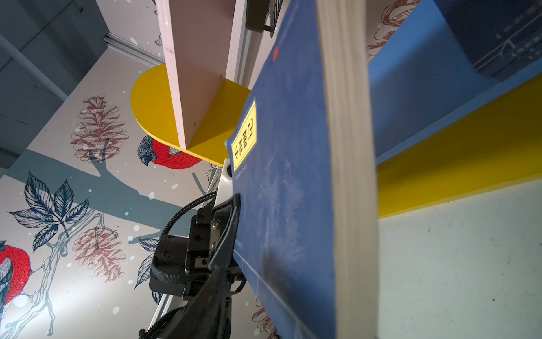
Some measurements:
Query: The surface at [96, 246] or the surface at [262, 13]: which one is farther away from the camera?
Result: the surface at [96, 246]
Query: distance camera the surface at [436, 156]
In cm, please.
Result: about 30.6 cm
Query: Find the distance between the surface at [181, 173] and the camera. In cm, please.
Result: about 70.2 cm
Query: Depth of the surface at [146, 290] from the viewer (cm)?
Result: about 57.8 cm
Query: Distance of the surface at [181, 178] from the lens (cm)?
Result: about 69.7 cm
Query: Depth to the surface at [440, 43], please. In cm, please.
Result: about 20.5 cm
